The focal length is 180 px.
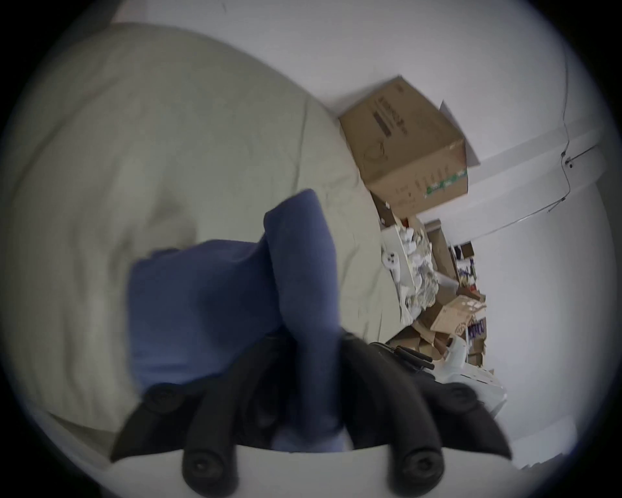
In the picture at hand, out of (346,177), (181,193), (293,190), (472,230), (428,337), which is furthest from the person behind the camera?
(472,230)

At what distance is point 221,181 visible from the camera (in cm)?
24.7

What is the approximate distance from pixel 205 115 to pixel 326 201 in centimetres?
33.8

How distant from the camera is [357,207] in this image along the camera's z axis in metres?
0.58

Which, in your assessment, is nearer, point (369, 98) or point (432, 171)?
point (432, 171)

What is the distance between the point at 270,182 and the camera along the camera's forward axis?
1.067ft

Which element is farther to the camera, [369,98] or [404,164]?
[369,98]

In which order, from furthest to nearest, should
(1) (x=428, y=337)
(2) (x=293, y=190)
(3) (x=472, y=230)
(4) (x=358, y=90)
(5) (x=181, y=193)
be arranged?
(3) (x=472, y=230)
(1) (x=428, y=337)
(4) (x=358, y=90)
(2) (x=293, y=190)
(5) (x=181, y=193)

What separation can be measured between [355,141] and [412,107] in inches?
13.91

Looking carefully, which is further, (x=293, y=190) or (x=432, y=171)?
(x=432, y=171)

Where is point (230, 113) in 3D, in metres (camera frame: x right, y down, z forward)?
(-0.174, -0.293, 0.300)

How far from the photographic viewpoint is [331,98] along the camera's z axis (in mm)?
828

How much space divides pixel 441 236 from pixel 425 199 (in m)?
0.84

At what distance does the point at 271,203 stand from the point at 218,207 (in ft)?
0.33

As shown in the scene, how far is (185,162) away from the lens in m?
0.21

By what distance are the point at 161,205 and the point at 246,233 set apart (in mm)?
125

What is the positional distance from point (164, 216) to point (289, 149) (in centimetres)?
34.0

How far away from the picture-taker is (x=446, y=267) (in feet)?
4.55

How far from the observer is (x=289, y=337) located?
0.09 meters

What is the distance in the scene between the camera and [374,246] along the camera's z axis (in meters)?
0.59

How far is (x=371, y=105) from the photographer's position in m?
0.79

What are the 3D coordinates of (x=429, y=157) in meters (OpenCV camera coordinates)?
(0.471, -0.367, 0.575)

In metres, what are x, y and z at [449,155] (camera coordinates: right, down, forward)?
(0.567, -0.386, 0.549)
